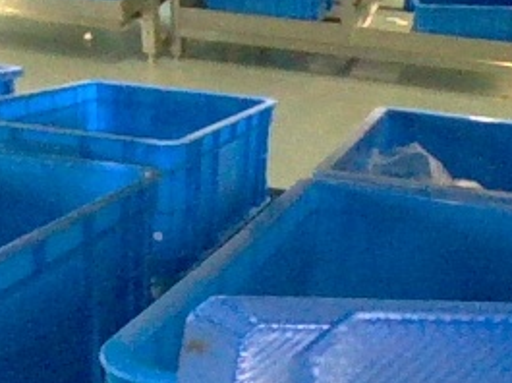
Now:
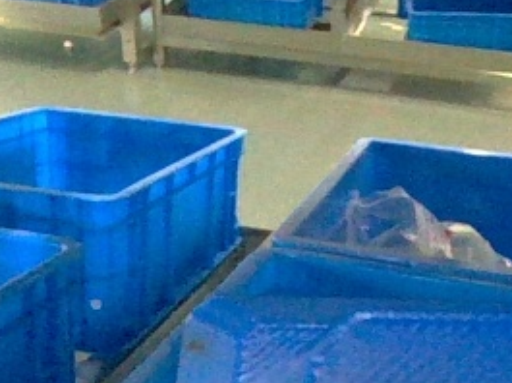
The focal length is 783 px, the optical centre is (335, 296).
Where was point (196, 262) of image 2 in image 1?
[235, 212]
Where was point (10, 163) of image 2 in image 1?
[66, 128]
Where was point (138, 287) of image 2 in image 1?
[191, 224]
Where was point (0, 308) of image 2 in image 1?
[106, 212]
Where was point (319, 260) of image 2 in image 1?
[353, 187]
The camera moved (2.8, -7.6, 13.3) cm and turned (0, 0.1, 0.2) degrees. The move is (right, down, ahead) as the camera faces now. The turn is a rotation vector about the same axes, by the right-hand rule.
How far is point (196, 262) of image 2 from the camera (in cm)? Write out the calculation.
In image 1: (235, 212)
Lens distortion: small
With the camera's turn undone = (235, 212) rotated by (0, -0.1, -0.2) degrees = (233, 212)
Shift in y = 212 - 262 = -50 px
Pixels from centre = 212 - 296 = -84 px
Depth = (focal length · move down - pixels from centre · move ahead) / shift = (783 · (-7.6) - (-84) · 13.3) / (-50) = (-5950.8 - (-1117.2)) / (-50) = -4833.6 / (-50) = 96.7 cm
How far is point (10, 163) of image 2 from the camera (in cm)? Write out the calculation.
In image 1: (66, 128)
Lens distortion: small
With the camera's turn undone = (66, 128) rotated by (0, -0.1, -0.2) degrees = (64, 129)
Shift in x = 64 - 10 = 54 px
Pixels from centre = 64 - 335 = -271 px
Depth = (focal length · move right - pixels from centre · move ahead) / shift = (783 · 2.8 - (-271) · 13.3) / 54 = (2192.4 - (-3604.3)) / 54 = 5796.7 / 54 = 107.3 cm
